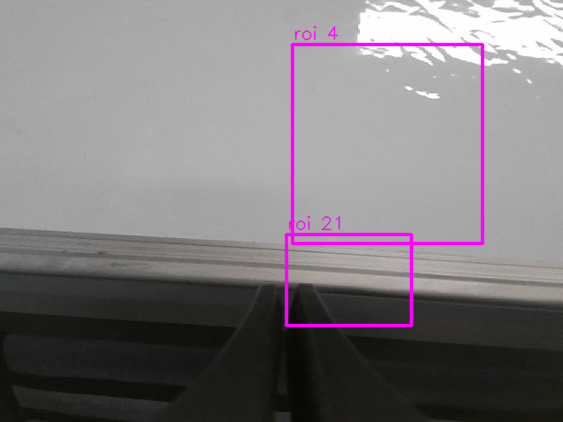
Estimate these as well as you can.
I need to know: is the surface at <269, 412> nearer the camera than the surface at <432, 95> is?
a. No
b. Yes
b. Yes

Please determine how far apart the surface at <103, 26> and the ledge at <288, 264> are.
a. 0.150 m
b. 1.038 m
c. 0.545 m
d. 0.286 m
a. 0.150 m

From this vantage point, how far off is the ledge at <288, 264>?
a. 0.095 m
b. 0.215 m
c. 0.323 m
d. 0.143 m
b. 0.215 m

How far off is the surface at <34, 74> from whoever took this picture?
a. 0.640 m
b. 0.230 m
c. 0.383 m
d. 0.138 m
b. 0.230 m

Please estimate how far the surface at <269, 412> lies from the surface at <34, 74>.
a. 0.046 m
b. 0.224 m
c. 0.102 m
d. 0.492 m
b. 0.224 m

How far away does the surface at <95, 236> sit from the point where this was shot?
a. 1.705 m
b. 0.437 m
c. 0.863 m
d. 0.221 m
d. 0.221 m

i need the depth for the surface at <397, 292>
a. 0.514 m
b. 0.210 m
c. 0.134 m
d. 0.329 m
b. 0.210 m

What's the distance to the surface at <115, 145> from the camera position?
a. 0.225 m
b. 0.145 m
a. 0.225 m

